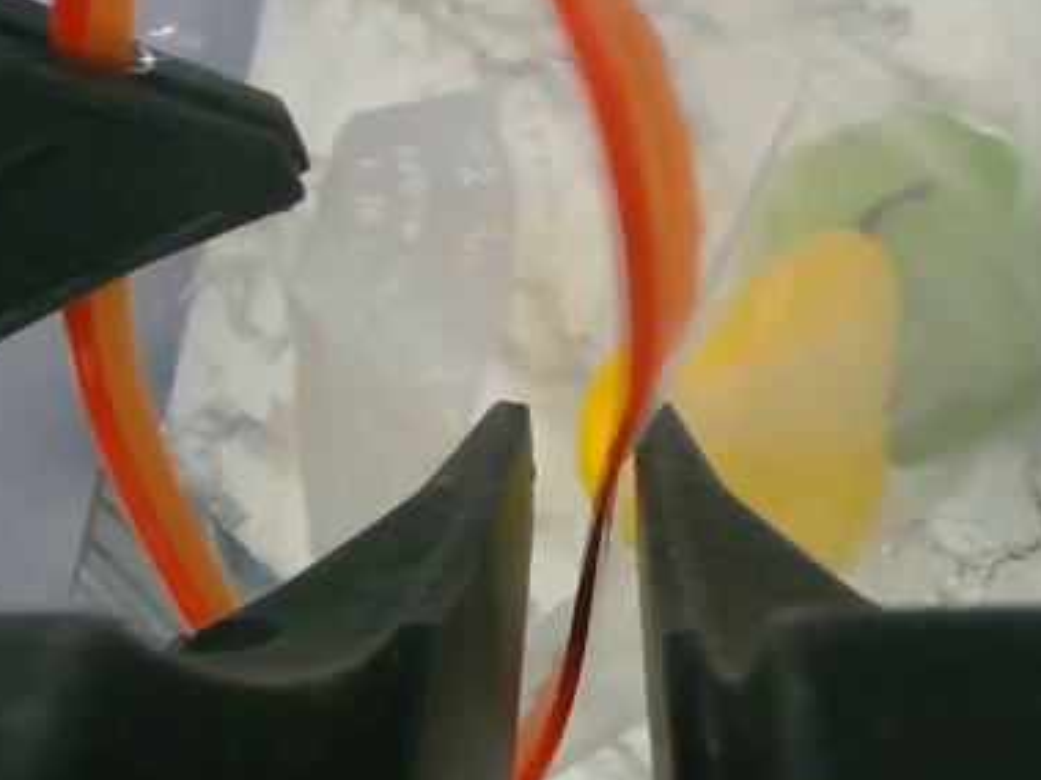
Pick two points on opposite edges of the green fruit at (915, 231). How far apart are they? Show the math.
Actual size ≈ 11.7 cm
Opposite edges: (850, 131), (1031, 410)
Size in pixels = sqrt((1031 - 850)^2 + (410 - 131)^2) = 333 px
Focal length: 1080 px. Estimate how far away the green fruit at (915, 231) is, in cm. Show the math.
Depth = focal length * actual size / size in pixels = 1080 * 11.7 / 333 = 37.9 cm
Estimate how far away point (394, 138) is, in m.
0.570
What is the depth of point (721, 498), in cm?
10.4
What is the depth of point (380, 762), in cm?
5.5
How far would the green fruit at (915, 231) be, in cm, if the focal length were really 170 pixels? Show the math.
Depth = focal length * actual size / size in pixels = 170 * 11.7 / 333 = 6.0 cm
